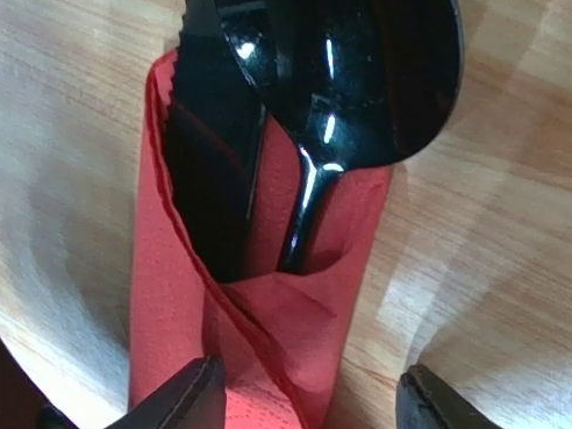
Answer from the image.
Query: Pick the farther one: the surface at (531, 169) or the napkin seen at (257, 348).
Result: The napkin seen at (257, 348)
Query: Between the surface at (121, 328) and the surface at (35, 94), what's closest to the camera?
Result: The surface at (35, 94)
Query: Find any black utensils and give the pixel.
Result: (333, 43)
